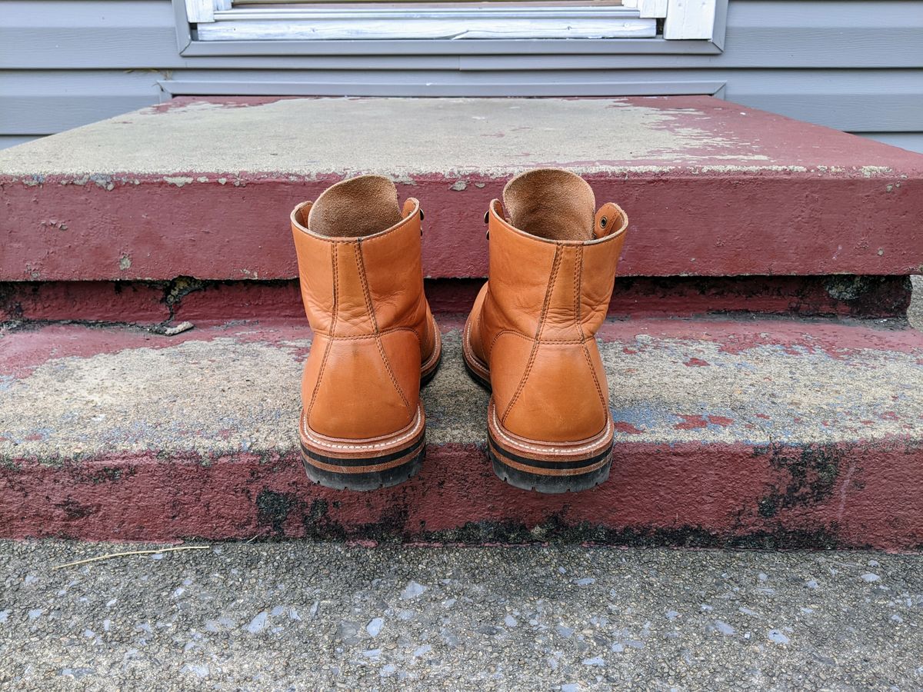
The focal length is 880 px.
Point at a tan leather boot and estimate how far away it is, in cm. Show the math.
Location: (545, 332)
Edges: (543, 490), (548, 169)
Size in the image = √((548 - 543)² + (490 - 169)²) = 321 px
Real size ≈ 23.0 cm
Distance = focal length × real size / size in the image = 880 × 23.0 / 321 = 63.1 cm
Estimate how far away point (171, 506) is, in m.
0.689
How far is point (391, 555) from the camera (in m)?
0.695
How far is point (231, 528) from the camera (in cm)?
69.9
